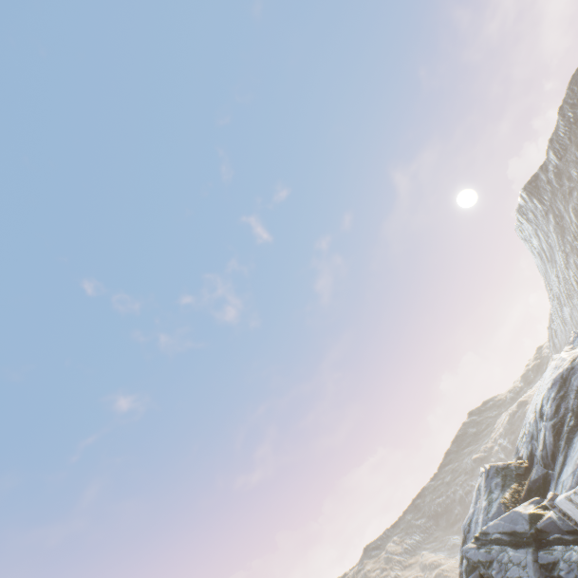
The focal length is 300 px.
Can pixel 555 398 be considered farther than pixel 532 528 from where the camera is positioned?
Yes

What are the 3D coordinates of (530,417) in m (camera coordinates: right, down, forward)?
(21.46, 11.46, 26.49)

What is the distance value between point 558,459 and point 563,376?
656 centimetres

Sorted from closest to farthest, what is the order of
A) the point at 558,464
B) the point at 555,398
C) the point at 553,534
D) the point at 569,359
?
the point at 553,534
the point at 558,464
the point at 555,398
the point at 569,359

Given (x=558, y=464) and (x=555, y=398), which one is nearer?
(x=558, y=464)

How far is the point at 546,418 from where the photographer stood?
2290cm

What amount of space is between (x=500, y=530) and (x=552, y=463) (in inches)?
308

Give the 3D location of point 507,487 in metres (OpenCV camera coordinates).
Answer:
(16.48, 15.01, 22.39)

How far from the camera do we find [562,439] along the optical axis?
2100cm

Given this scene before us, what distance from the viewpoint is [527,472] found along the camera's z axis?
77.9 feet

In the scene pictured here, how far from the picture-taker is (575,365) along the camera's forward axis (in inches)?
922

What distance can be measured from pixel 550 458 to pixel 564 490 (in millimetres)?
4176

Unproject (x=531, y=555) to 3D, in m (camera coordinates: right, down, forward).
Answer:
(12.36, 13.64, 15.08)

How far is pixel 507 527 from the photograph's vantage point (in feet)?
56.4

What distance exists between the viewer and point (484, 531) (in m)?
18.1

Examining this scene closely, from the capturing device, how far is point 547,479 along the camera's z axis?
2085cm

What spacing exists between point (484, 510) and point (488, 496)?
121 centimetres

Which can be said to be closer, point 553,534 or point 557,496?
point 557,496

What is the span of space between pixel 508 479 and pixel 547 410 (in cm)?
618

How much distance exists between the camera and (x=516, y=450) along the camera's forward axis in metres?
28.8

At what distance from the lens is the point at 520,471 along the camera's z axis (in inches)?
934

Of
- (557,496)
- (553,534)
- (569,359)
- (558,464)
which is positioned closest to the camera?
(557,496)

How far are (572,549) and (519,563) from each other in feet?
8.47
